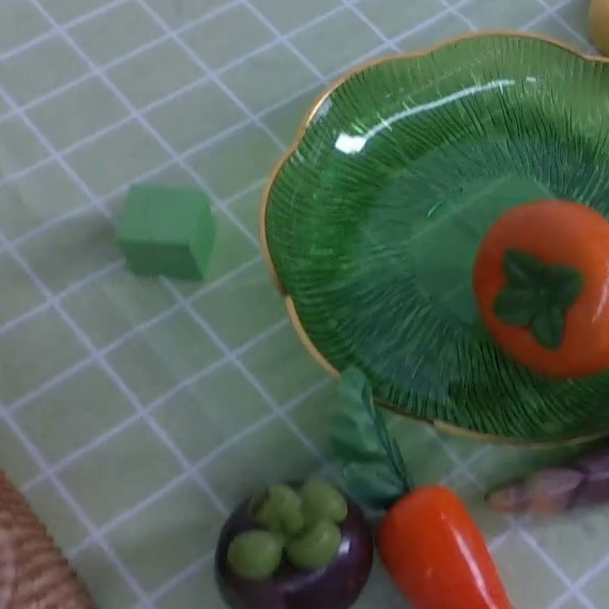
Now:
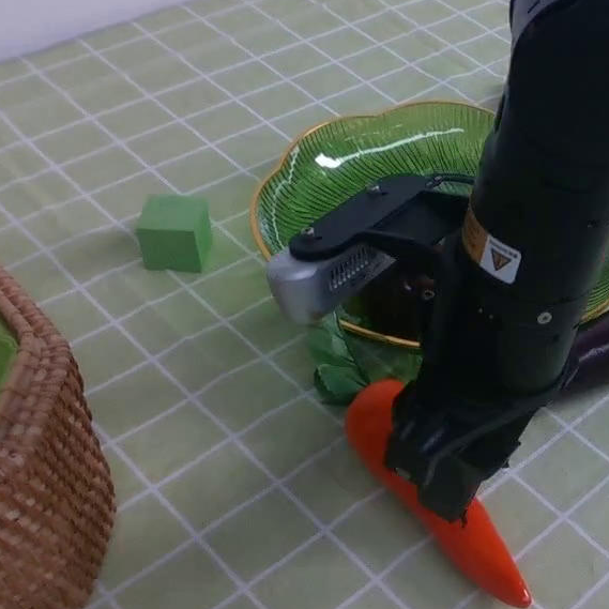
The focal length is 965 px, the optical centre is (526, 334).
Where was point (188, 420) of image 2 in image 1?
[188, 503]
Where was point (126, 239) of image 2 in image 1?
[108, 228]
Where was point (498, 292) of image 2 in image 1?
moved
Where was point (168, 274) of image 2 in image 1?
[161, 282]
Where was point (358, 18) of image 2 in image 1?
out of view
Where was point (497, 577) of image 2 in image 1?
out of view
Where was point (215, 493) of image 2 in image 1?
out of view
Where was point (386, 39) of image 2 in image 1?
out of view
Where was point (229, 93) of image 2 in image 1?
out of view
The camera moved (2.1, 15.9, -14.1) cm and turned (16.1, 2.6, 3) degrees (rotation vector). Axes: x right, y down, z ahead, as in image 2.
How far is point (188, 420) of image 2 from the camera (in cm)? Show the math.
Same point in image 1: (188, 503)
Lens distortion: small
With the camera's turn undone = (188, 503) rotated by (-16.1, -2.6, -3) degrees = (119, 833)
Disparity in y = 833 - 420 = 413 px
Pixels from centre = 833 - 334 = 499 px
Depth = (focal length * move down - pixels from centre * move ahead) / disparity = (965 * 15.9 - 499 * (-14.1)) / 413 = (15343.5 - (-7035.9)) / 413 = 22379.4 / 413 = 54.2 cm
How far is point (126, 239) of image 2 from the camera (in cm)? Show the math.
Same point in image 1: (108, 228)
Lens distortion: small
With the camera's turn undone = (108, 228) rotated by (-16.1, -2.6, -3) degrees = (51, 526)
Disparity in y = 526 - 239 = 287 px
Pixels from centre = 526 - 334 = 192 px
Depth = (focal length * move down - pixels from centre * move ahead) / disparity = (965 * 15.9 - 192 * (-14.1)) / 287 = (15343.5 - (-2707.2)) / 287 = 18050.7 / 287 = 62.9 cm
